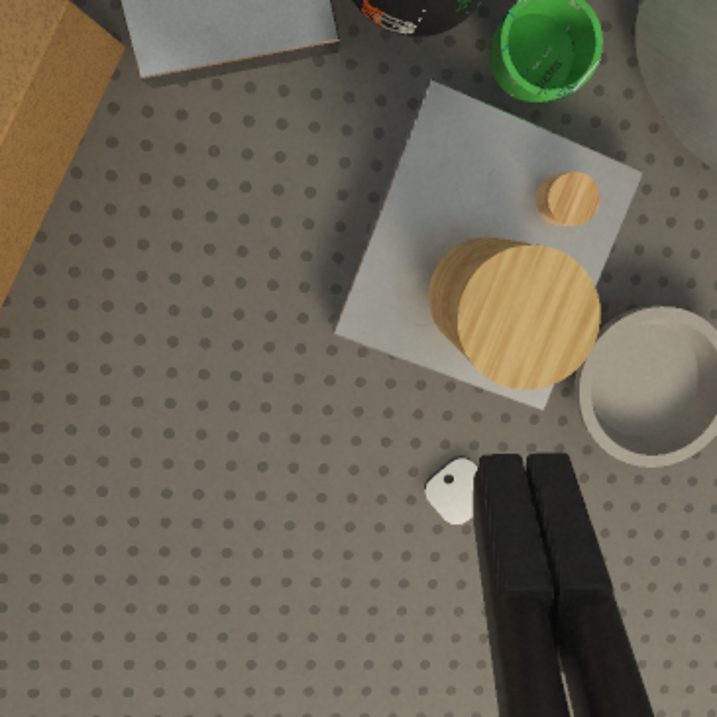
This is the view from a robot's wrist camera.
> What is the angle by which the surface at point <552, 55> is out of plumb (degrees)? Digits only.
90
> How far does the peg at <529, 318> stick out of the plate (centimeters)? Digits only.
5.1
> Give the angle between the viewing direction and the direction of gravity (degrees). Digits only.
12
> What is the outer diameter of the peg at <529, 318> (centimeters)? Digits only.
4.0
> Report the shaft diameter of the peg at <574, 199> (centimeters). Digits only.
1.7
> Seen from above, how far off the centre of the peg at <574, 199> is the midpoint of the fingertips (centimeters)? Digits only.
7.5
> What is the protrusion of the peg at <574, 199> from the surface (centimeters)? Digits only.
1.3
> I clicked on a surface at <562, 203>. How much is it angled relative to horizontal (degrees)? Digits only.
1
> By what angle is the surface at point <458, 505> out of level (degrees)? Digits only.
0
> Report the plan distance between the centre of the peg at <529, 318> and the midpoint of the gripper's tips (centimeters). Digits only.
3.5
